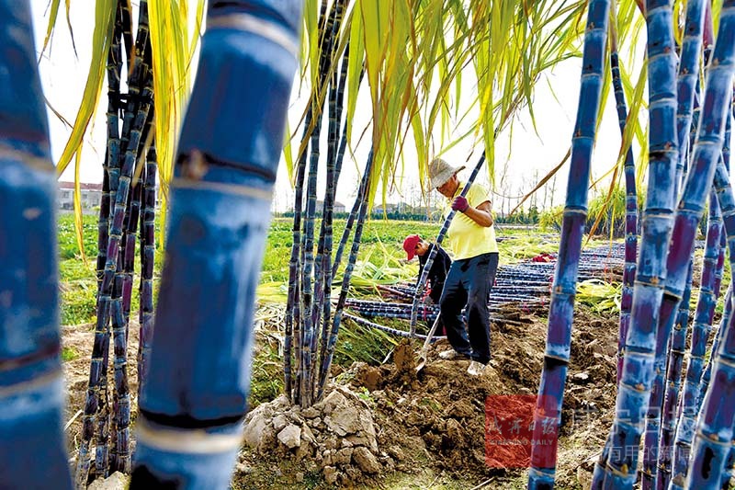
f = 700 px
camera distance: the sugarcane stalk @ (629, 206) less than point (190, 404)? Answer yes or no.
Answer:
no
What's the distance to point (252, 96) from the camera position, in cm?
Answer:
It's 186.0 centimetres away.
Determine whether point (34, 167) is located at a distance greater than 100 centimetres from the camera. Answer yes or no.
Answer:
yes
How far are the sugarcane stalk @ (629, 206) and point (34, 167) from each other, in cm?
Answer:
~229.1 centimetres
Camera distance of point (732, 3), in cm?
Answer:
221.3 centimetres or so.
